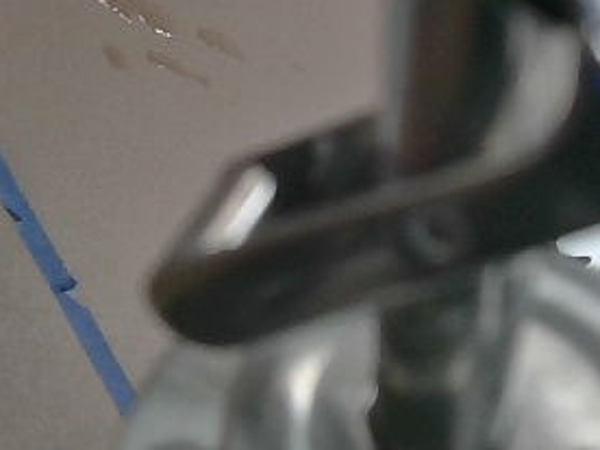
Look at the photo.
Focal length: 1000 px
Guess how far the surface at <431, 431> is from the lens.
13.3 cm or so.

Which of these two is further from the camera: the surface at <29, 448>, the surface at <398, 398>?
The surface at <29, 448> is further away.

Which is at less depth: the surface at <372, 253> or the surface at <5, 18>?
The surface at <372, 253> sits closer.

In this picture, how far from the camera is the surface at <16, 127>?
Depth: 34.2 cm.

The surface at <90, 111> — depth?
The camera is 37.1 cm from the surface at <90, 111>.

